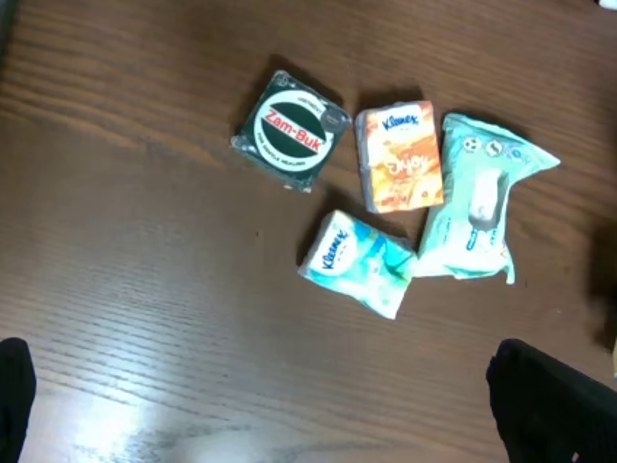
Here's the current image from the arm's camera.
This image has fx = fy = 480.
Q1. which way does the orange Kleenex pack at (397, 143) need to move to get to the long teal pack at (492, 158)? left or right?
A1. right

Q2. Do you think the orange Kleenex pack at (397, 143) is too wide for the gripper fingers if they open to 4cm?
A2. yes

